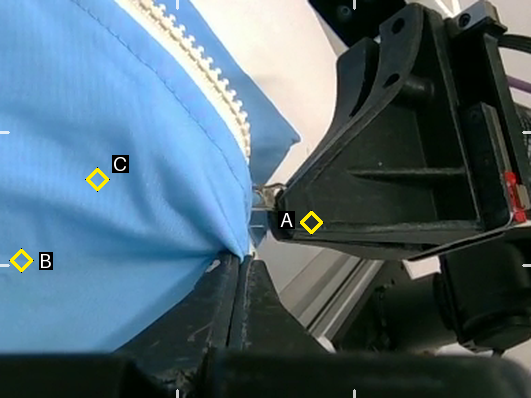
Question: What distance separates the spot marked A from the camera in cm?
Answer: Around 17.5 cm.

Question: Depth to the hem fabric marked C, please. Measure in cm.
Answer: Around 15.0 cm.

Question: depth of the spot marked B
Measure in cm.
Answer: Around 15.8 cm.

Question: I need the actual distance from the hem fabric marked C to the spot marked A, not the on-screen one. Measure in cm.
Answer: Around 6.8 cm.

